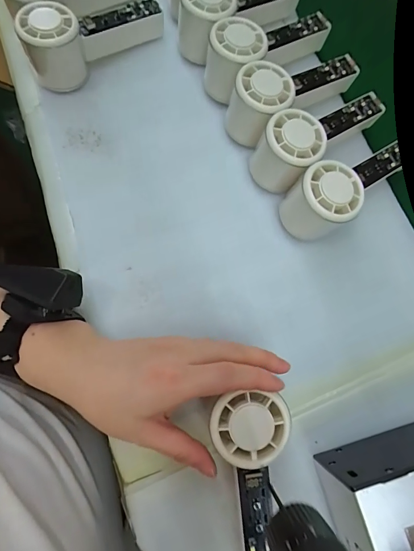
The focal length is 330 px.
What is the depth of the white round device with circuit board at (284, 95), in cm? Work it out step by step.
Edge pixels: (226, 131), (348, 54)
Real size ≈ 15.0 cm
Size in pixels = sqrt((348 - 226)^2 + (131 - 54)^2) = 144 px
Distance = focal length * real size / size in pixels = 330 * 15.0 / 144 = 34.4 cm
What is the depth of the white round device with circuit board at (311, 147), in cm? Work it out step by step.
Edge pixels: (256, 184), (373, 92)
Real size ≈ 15.1 cm
Size in pixels = sqrt((373 - 256)^2 + (184 - 92)^2) = 149 px
Distance = focal length * real size / size in pixels = 330 * 15.1 / 149 = 33.4 cm
